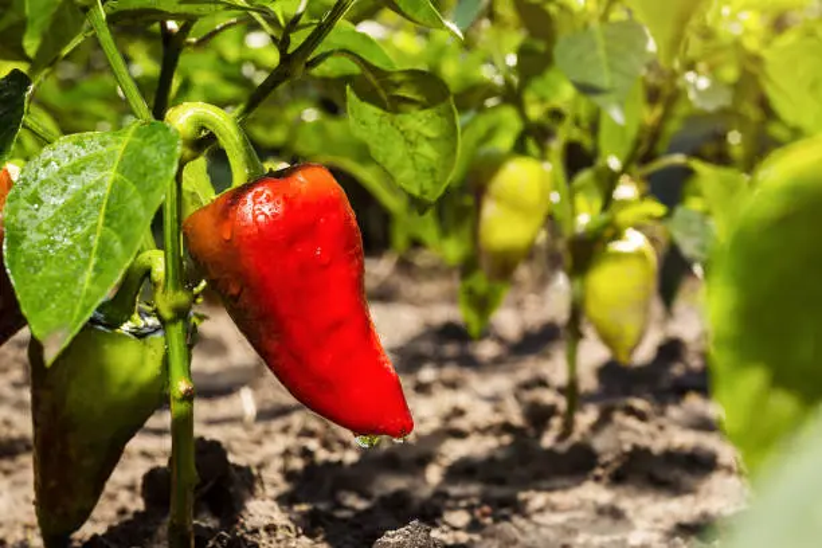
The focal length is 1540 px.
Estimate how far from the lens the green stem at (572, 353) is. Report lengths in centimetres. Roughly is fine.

113 centimetres

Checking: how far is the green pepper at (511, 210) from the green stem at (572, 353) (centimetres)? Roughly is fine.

13 centimetres

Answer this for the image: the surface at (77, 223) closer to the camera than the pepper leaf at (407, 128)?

Yes

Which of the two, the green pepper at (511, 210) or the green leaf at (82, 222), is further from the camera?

The green pepper

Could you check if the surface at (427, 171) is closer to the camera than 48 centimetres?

No

